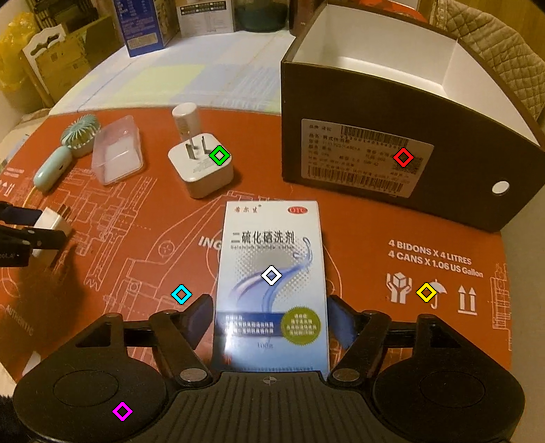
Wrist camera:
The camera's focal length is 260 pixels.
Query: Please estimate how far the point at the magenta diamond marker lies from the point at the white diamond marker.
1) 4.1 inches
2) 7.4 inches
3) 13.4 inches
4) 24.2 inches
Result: 1)
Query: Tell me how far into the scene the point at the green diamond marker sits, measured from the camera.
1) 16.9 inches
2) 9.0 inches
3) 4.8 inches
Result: 2)
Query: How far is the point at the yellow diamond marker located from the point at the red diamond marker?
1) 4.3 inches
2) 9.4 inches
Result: 1)
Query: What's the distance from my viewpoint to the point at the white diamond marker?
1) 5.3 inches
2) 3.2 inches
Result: 1)
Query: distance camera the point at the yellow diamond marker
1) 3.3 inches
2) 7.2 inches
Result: 2)
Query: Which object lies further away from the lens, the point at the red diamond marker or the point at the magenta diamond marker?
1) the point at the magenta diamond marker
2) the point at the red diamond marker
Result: 2)
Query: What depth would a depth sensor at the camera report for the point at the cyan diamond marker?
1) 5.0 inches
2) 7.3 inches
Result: 2)
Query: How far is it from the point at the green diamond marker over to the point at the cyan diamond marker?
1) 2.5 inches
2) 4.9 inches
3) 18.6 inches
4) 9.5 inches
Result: 2)
